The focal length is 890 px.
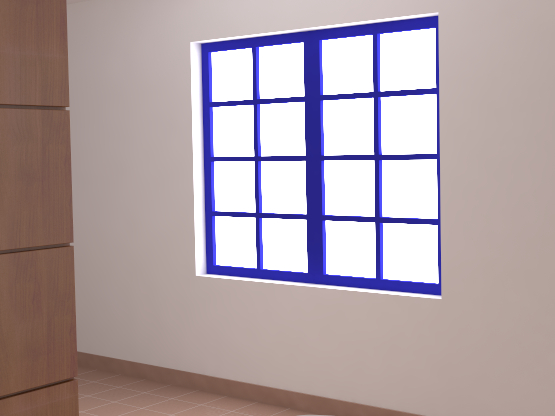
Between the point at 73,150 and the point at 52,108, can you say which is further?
the point at 73,150

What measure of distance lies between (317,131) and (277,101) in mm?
339

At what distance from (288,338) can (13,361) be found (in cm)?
270

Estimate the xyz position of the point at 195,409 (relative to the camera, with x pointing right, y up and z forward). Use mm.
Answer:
(-466, -1151, 5125)

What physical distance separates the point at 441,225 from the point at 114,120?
2507mm

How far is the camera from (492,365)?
14.0ft

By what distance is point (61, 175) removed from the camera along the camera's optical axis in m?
2.62

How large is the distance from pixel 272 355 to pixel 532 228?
1787 millimetres

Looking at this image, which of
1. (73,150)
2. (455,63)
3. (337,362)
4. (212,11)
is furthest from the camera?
(73,150)

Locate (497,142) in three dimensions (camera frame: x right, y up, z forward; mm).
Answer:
(1051, 313, 4183)

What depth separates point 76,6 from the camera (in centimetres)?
608

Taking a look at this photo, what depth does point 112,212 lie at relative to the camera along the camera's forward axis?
5971mm

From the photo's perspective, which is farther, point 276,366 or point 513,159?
point 276,366

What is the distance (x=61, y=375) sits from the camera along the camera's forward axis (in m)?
2.64

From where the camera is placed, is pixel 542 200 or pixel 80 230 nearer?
pixel 542 200

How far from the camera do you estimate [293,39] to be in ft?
16.6

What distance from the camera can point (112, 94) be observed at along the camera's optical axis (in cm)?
590

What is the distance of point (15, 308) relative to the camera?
2517mm

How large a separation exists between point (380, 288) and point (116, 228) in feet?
6.66

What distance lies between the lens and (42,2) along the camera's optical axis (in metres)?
2.56

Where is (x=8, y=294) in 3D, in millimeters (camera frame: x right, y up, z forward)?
(-740, -238, 2497)

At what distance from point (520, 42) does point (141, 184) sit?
8.87 feet

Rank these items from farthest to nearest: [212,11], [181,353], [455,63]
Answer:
[181,353], [212,11], [455,63]
